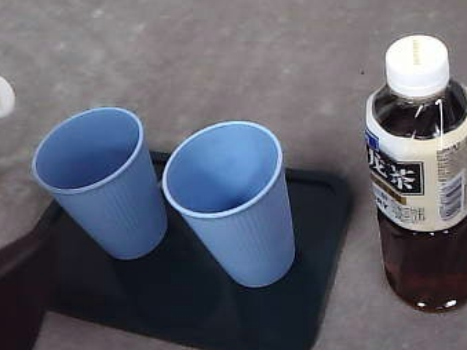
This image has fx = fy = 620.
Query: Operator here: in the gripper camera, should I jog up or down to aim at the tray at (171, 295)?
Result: Down.
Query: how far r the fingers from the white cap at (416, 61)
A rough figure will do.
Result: Approx. 20 cm.
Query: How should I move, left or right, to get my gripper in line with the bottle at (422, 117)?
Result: Right.
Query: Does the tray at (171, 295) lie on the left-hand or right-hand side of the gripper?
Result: Left.
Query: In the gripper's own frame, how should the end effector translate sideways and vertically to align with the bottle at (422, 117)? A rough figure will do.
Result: Right by 8 cm, then down by 5 cm.
